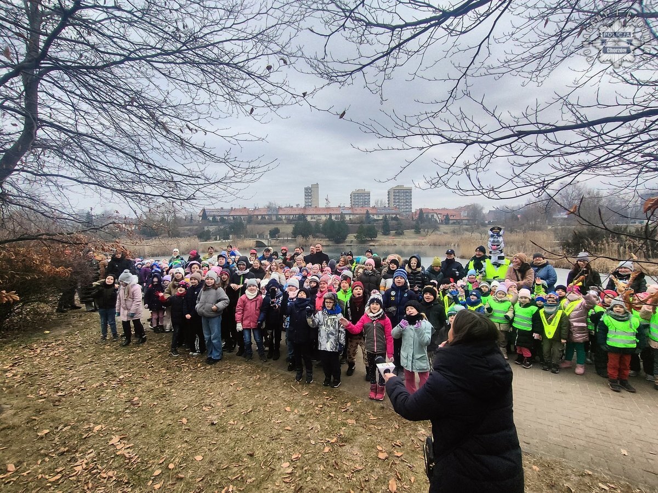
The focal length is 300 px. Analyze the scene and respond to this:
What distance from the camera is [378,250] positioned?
34000 millimetres

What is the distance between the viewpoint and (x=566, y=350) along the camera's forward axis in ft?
17.0

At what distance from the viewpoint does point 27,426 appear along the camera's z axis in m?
3.81

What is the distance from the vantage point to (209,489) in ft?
9.54

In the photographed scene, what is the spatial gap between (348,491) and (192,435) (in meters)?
2.01

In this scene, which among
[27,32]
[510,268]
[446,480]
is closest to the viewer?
[446,480]

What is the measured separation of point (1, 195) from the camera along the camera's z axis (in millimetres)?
2797

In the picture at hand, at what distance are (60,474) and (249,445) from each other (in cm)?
190

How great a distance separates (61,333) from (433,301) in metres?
8.75

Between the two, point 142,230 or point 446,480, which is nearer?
point 446,480

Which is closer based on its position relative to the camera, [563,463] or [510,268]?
[563,463]

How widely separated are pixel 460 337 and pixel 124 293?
22.7 ft

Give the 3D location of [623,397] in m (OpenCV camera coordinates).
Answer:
(4.06, 2.09, 4.11)

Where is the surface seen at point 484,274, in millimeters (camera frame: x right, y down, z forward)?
(3814, 693, 7324)

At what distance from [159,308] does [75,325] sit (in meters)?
2.76

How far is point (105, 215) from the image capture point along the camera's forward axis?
10.7 ft

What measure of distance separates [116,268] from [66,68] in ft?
21.1

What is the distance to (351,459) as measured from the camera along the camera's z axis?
3219 mm

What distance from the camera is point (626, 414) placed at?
3742mm

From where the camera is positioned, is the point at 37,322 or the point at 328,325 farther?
the point at 37,322

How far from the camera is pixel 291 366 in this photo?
5305 millimetres

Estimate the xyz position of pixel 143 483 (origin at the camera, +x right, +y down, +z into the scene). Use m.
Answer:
(-1.85, 2.38, 2.98)

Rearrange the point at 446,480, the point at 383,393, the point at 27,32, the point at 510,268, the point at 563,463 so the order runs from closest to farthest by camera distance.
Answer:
the point at 446,480, the point at 27,32, the point at 563,463, the point at 383,393, the point at 510,268
